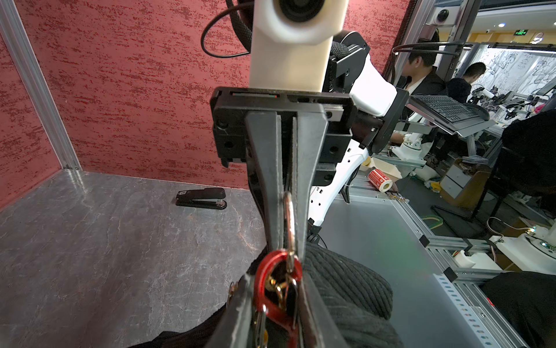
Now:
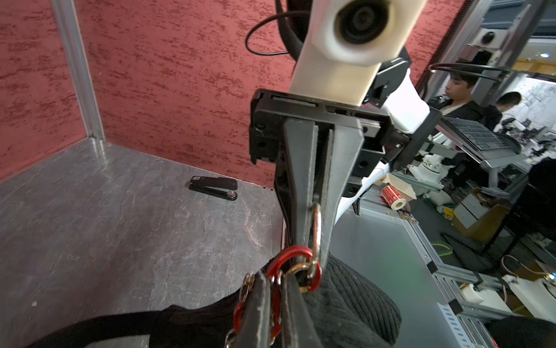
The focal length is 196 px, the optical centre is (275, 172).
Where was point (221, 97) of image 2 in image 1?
[197, 108]
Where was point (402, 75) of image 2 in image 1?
[362, 61]
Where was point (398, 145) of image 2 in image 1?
[373, 129]
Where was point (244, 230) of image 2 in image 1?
[238, 237]
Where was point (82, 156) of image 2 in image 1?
[59, 189]
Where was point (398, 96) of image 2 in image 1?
[361, 81]
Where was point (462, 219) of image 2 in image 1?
[449, 190]
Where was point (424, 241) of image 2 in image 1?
[414, 217]
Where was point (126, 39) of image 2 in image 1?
[89, 62]
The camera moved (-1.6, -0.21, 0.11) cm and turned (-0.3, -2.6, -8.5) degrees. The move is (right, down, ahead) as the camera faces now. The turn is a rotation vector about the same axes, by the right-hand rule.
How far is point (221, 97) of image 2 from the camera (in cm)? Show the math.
In image 1: (197, 108)
Lens distortion: small
Without the rotation = (197, 108) rotated by (0.3, 2.6, 8.5) degrees = (217, 98)
Disparity in x = 217 - 221 = -4 px, too small to triangulate
Estimated depth ≈ 63.7 cm
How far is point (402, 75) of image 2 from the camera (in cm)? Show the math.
In image 1: (362, 61)
Lens distortion: small, but non-square pixels can throw off triangulation
Estimated depth ≈ 22.0 cm
